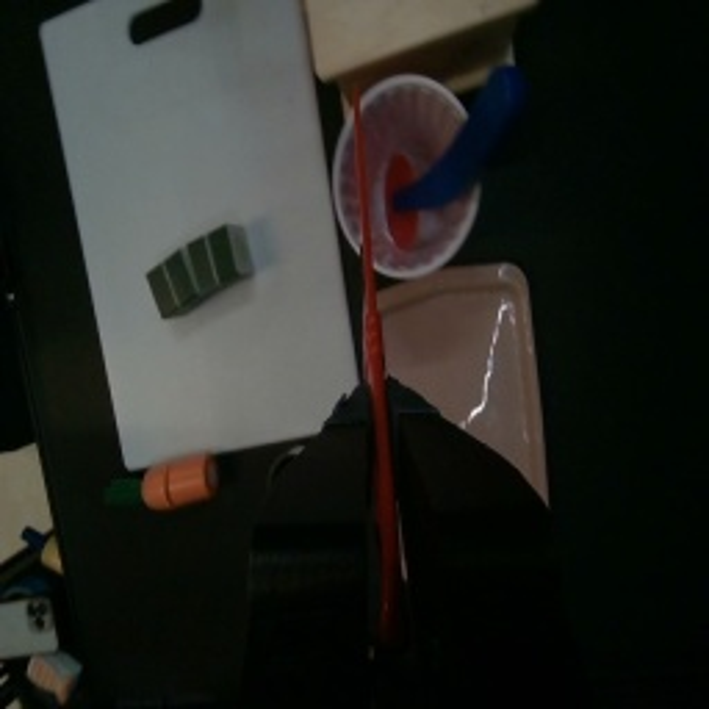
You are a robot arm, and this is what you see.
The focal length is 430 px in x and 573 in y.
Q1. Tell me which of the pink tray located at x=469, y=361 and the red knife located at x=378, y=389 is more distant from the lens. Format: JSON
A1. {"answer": "pink tray"}

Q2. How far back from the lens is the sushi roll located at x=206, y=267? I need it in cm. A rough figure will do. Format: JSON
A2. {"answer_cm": 40}

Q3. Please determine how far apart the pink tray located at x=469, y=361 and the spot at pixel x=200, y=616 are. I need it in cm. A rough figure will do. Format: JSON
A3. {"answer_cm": 34}

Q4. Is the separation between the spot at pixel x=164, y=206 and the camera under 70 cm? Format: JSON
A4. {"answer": true}

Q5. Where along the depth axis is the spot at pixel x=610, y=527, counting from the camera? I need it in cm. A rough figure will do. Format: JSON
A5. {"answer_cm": 39}

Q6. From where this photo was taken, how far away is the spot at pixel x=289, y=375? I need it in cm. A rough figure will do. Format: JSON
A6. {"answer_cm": 43}

